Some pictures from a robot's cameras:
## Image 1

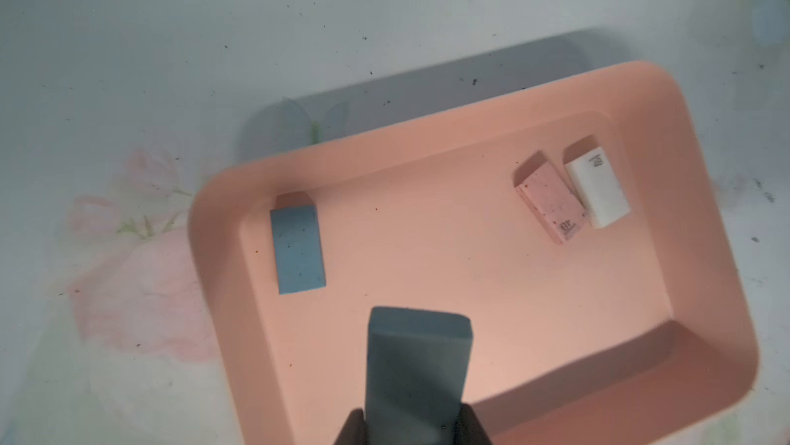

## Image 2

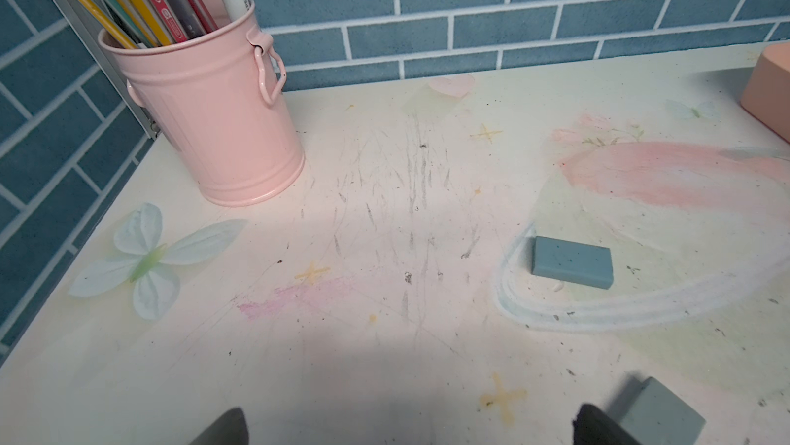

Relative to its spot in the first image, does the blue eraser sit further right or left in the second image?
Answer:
right
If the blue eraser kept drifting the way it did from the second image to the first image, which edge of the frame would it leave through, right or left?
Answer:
left
